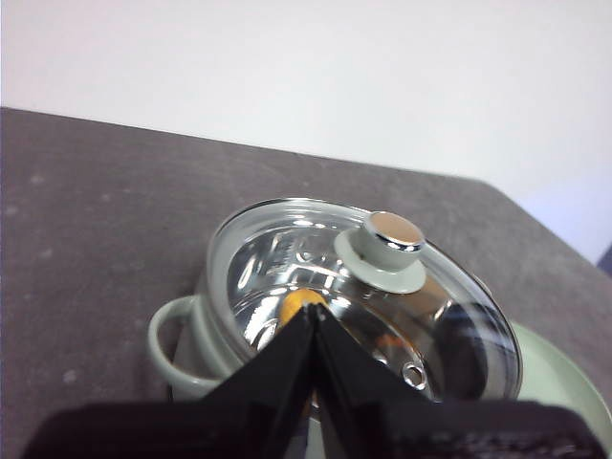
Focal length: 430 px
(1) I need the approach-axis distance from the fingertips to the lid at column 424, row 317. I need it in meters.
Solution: around 0.226 m
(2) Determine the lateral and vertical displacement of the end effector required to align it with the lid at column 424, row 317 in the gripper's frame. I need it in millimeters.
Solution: right 100 mm / down 140 mm
